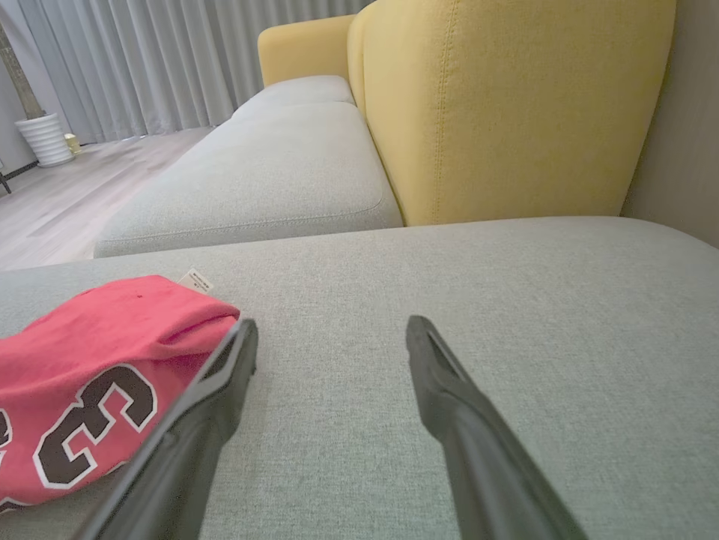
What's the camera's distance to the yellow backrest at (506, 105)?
~49.1 centimetres

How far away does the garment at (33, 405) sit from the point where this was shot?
~18.2 centimetres

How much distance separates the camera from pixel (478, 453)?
~6.8 centimetres

